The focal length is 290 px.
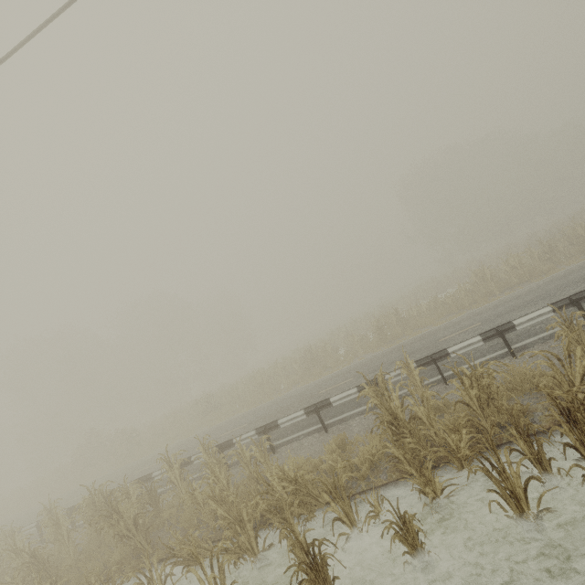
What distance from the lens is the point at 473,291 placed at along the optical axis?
18828 mm

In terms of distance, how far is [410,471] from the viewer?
5633 millimetres

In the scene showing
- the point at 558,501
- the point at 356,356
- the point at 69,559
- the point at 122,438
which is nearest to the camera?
the point at 558,501

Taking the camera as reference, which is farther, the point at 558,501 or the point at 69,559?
the point at 69,559

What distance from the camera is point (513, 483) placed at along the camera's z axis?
3822 mm

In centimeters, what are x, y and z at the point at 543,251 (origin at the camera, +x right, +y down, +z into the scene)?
(1504, -244, 1753)

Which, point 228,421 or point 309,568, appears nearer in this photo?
point 309,568

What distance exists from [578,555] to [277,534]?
5305mm

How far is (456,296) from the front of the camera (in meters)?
19.0

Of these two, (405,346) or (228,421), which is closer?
(405,346)

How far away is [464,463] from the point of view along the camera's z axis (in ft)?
17.8

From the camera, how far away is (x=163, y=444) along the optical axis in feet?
72.7

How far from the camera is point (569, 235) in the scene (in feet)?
58.3

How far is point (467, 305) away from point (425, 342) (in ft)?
19.2

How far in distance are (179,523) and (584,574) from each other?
9.08m

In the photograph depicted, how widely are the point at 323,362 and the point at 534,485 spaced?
54.7 feet

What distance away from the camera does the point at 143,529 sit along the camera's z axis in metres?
7.84

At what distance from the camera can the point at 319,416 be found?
966 centimetres

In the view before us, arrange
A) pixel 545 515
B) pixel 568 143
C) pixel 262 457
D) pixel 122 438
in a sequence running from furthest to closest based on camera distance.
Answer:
pixel 568 143 > pixel 122 438 > pixel 262 457 > pixel 545 515
